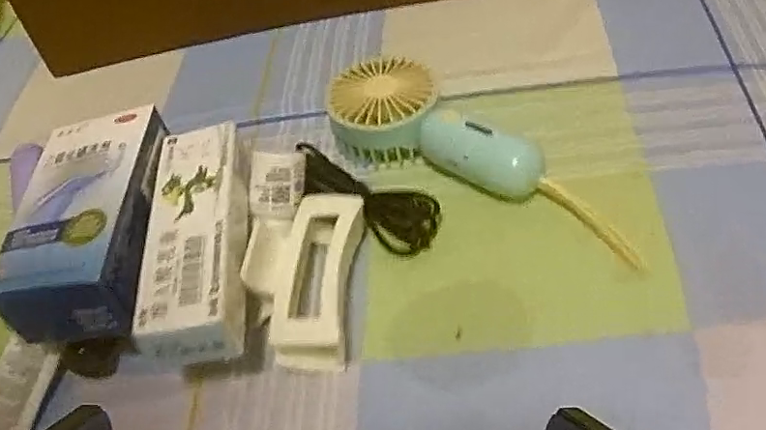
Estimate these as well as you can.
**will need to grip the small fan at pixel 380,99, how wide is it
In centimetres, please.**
About 5.7 cm.

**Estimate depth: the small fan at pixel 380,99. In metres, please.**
About 0.388 m.

